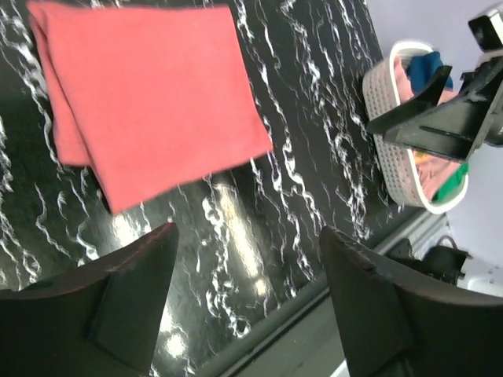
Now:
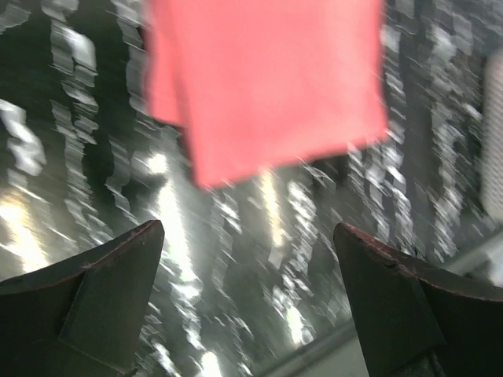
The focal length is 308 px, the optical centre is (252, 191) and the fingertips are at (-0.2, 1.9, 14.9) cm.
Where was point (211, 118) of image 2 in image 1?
[112, 156]
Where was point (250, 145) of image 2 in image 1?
[152, 173]
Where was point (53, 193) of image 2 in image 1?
out of view
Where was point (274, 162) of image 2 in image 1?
[179, 183]
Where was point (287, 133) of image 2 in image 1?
[184, 159]
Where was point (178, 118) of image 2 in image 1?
[88, 160]
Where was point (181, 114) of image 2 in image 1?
[87, 156]
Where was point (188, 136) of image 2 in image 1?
[95, 173]
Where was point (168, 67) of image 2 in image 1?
[70, 122]
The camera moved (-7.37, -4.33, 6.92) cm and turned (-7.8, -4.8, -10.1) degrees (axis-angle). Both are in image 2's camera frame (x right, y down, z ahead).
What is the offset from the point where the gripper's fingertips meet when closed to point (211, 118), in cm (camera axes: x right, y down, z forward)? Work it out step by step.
Match in image 1: (112, 156)
Lens distortion: small
Corrected for the turn = (112, 156) rotated by (7.8, 4.8, 10.1) degrees = (150, 93)
Disparity in x = 150 - 211 = -61 px
Pixels from centre = 150 - 252 = -102 px
Depth = (focal length * move right - pixels from centre * move ahead) / disparity = (308 * (-7.37) - (-102) * 6.92) / (-61) = (-2269.96 - (-705.84)) / (-61) = -1564.12 / (-61) = 25.6 cm
Right of the camera = (x - centre x) * depth / focal length = (211 - 252) * 25.6 / 308 = -3.4 cm
Down from the camera = (y - centre y) * depth / focal length = (118 - 191) * 25.6 / 308 = -6.1 cm
Offset = (right, down, depth) - fingertips = (-3.4, -6.1, 25.6) - (-0.2, 1.9, 14.9) = (-3.2, -8.0, 10.7) cm
Would closing now pinch that exact spot? no
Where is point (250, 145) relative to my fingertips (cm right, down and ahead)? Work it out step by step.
Match in image 1: (152, 173)
Lens distortion: small
Corrected for the turn = (152, 173) rotated by (7.8, 4.8, 10.1) degrees = (186, 116)
Disparity in x = 186 - 250 = -64 px
Pixels from centre = 186 - 252 = -66 px
Depth = (focal length * move right - pixels from centre * move ahead) / disparity = (308 * (-7.37) - (-66) * 6.92) / (-64) = (-2269.96 - (-456.72)) / (-64) = -1813.24 / (-64) = 28.3 cm
Right of the camera = (x - centre x) * depth / focal length = (250 - 252) * 28.3 / 308 = -0.2 cm
Down from the camera = (y - centre y) * depth / focal length = (145 - 191) * 28.3 / 308 = -4.2 cm
Offset = (right, down, depth) - fingertips = (-0.2, -4.2, 28.3) - (-0.2, 1.9, 14.9) = (0.0, -6.1, 13.4) cm
Would closing now pinch that exact spot? no
